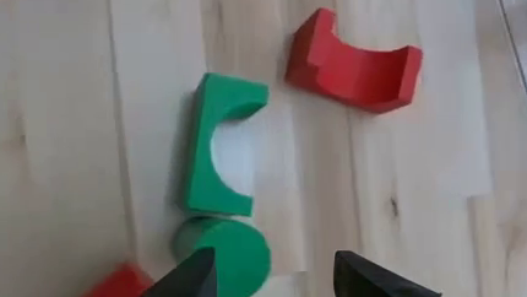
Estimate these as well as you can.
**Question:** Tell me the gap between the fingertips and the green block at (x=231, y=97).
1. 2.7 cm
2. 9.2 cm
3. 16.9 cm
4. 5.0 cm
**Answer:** 2

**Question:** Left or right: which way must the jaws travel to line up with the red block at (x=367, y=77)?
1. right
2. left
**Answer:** 1

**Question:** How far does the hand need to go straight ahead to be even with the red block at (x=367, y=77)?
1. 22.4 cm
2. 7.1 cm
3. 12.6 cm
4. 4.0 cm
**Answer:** 3

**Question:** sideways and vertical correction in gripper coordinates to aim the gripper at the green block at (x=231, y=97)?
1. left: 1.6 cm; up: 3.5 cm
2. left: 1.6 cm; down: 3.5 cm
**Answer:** 1

